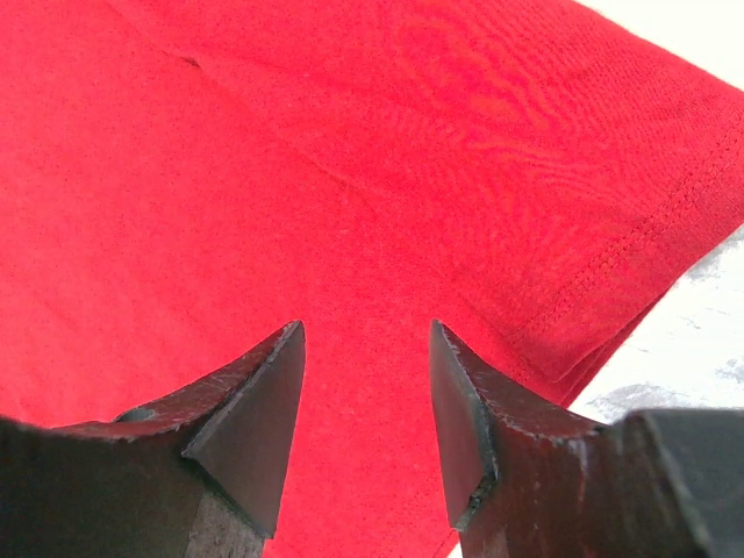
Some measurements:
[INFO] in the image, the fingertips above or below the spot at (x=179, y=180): below
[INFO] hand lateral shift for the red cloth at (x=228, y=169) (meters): left by 0.07
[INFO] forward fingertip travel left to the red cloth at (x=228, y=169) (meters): 0.11
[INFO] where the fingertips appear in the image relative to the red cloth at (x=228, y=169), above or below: below
